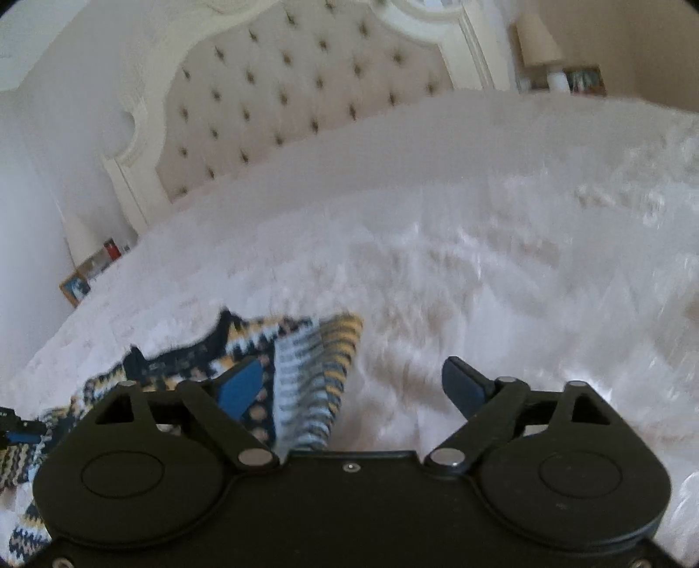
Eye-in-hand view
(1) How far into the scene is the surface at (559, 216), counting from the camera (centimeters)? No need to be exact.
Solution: approx. 26 cm
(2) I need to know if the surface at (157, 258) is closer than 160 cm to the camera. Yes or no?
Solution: yes
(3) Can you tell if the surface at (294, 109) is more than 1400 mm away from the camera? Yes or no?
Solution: no
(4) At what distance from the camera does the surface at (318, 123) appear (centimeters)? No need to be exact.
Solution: approx. 110 cm
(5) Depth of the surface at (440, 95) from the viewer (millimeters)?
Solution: approx. 1002 mm
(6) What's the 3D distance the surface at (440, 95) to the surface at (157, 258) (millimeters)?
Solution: approx. 1075 mm
